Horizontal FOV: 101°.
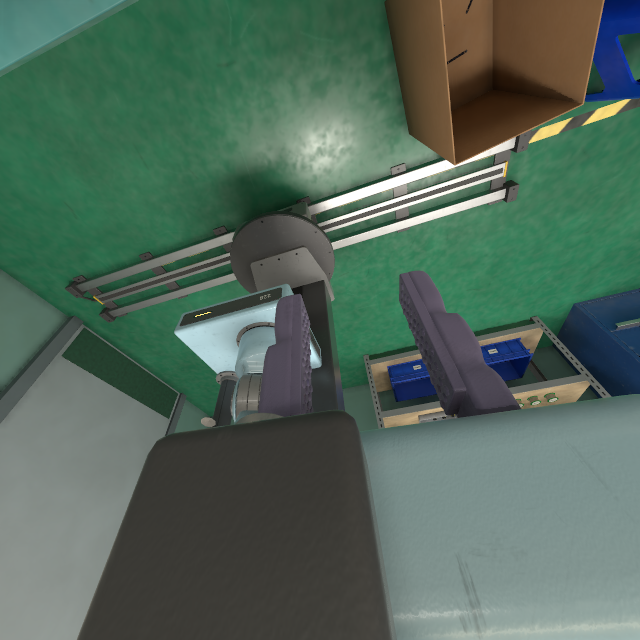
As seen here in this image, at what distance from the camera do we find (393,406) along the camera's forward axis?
6.821 feet

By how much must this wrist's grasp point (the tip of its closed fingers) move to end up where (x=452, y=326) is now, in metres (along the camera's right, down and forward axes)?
(0.048, 0.008, -0.035)

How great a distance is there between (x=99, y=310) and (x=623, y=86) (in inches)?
96.25

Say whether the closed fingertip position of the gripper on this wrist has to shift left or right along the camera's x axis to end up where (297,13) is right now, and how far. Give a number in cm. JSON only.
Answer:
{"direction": "left", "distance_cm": 6.1}

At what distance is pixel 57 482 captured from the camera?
1297mm

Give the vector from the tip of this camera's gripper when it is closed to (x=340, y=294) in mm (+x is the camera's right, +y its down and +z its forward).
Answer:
(128, -145, 1432)

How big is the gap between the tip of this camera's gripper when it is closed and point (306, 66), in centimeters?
111.0

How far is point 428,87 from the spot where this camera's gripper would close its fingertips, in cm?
88.2

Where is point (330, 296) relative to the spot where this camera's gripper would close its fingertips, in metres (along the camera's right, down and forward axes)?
(0.055, -0.102, 1.093)

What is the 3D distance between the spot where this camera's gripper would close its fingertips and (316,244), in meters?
0.966

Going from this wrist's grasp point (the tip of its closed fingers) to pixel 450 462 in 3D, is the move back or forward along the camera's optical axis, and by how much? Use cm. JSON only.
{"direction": "back", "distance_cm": 7.1}

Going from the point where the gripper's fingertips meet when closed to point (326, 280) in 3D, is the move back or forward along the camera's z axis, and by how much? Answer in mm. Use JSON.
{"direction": "forward", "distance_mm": 1028}

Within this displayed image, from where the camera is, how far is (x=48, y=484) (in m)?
1.263

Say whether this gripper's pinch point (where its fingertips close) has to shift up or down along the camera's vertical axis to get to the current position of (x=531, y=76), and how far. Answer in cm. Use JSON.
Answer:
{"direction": "up", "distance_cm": 68.5}

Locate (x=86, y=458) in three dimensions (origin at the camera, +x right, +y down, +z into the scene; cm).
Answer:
(-128.6, 76.3, 144.1)

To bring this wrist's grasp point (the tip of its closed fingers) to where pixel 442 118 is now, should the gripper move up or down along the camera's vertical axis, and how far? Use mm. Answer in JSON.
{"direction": "up", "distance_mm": 514}

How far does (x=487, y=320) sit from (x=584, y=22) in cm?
149.5

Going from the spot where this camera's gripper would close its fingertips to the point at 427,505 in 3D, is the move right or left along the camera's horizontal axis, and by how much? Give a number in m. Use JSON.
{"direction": "right", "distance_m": 0.024}

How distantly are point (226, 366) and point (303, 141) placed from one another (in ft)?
2.889

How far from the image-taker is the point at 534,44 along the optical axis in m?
0.696
